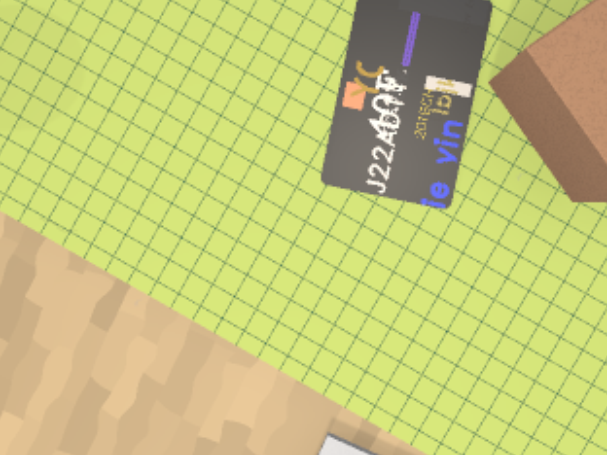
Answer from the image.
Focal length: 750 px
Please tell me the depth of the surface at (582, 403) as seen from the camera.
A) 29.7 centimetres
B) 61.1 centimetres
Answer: A)
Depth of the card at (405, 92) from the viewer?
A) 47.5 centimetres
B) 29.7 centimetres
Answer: B)
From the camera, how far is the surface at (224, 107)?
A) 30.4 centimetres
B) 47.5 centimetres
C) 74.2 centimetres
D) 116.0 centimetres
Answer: A)
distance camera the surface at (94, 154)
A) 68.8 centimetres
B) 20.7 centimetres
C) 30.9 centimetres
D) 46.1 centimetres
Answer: C)
